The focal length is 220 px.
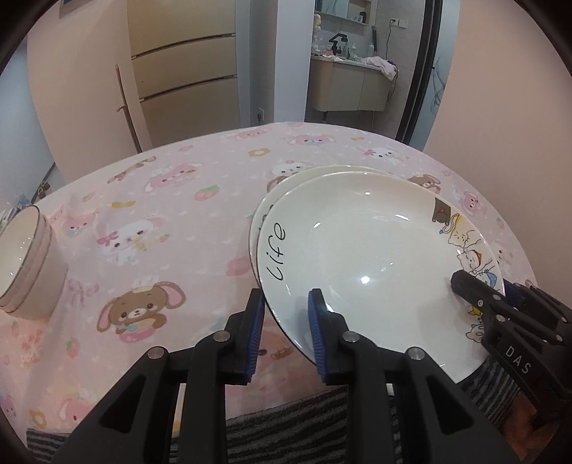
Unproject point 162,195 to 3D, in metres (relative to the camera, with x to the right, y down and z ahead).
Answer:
(-0.159, -0.057, 0.252)

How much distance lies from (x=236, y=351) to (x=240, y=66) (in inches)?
69.97

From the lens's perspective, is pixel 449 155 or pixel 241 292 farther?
pixel 449 155

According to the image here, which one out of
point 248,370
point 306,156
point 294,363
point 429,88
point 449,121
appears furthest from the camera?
point 429,88

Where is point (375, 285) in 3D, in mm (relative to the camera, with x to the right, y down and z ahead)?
(70, 36, 158)

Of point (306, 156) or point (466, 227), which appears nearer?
point (466, 227)

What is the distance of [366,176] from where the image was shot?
7.84 inches

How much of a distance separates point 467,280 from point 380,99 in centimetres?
192.4

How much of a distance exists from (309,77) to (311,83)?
1.90 inches

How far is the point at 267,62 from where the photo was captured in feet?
3.393

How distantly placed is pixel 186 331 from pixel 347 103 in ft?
5.754

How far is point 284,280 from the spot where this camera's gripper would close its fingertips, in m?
0.011

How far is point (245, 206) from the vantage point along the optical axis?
242 mm

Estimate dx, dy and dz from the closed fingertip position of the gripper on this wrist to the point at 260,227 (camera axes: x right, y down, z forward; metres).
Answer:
(-0.017, -0.043, 0.023)

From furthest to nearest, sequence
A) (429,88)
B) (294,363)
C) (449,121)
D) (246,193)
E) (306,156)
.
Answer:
1. (429,88)
2. (449,121)
3. (306,156)
4. (246,193)
5. (294,363)

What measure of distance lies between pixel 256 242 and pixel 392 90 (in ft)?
6.711

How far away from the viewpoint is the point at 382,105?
152.5 cm

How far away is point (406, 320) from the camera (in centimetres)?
13.6

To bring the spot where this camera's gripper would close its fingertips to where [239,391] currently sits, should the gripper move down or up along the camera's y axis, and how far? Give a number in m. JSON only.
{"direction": "down", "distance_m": 0.072}

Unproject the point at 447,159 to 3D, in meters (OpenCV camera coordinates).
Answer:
(0.441, -0.214, 0.447)

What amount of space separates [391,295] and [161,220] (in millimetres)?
244

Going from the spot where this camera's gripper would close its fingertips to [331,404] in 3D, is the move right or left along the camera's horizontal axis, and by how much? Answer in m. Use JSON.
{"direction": "right", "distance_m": 0.029}

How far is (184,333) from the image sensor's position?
0.149 m

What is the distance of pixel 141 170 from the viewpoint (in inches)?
11.41

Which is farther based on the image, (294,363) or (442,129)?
(442,129)

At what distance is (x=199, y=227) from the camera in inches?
8.65

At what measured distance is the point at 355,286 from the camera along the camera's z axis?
0.156 meters
